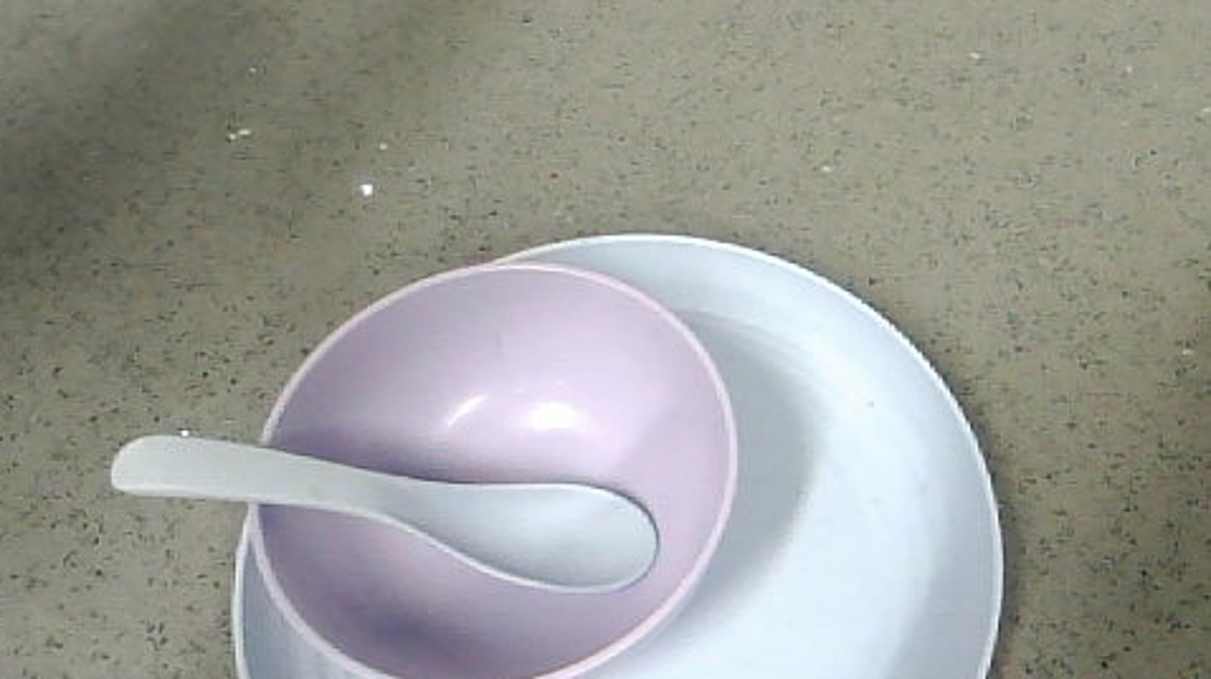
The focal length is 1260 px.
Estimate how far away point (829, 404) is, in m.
0.415
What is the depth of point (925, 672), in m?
0.365
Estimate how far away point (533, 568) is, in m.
0.384
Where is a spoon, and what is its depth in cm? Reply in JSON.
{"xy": [545, 533], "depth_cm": 38.9}
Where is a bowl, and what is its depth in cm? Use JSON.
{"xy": [523, 368], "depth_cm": 39.8}
